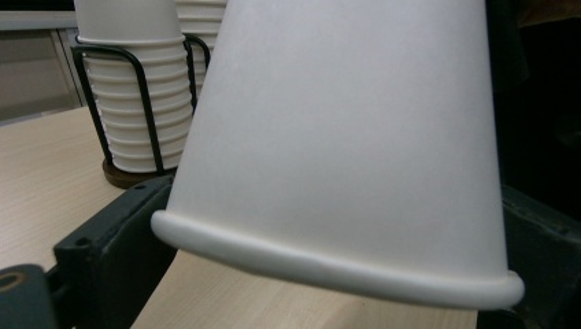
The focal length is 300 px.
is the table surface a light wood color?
yes, it is
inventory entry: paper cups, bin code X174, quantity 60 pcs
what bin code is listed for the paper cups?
the bin code listed is X174.
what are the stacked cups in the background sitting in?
the stacked cups are sitting in a black wire holder.
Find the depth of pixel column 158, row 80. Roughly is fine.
Maybe 26 cm.
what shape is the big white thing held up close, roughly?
a tapered cylinder
